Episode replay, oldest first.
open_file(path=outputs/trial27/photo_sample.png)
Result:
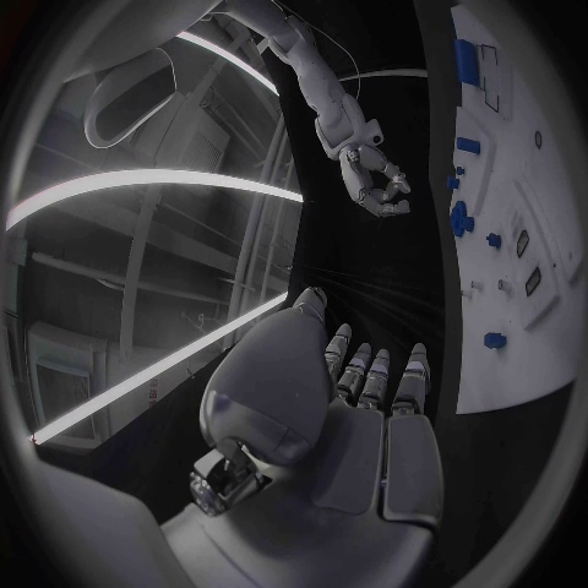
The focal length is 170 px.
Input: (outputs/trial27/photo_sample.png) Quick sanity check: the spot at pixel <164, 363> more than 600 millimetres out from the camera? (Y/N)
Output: Y
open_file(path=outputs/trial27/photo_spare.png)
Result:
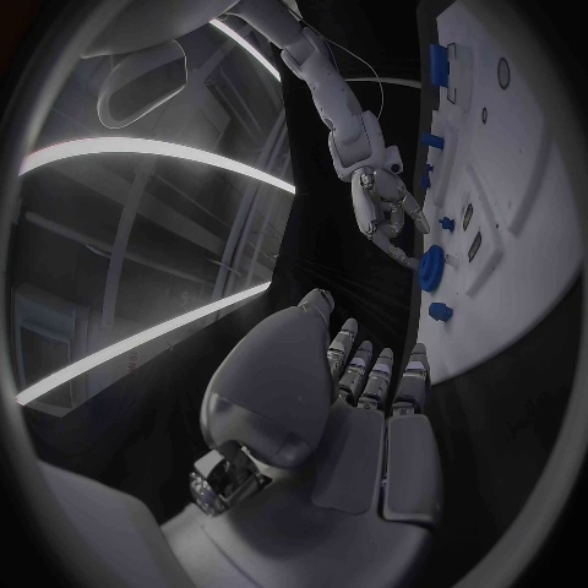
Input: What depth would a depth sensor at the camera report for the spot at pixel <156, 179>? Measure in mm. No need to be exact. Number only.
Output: 1415
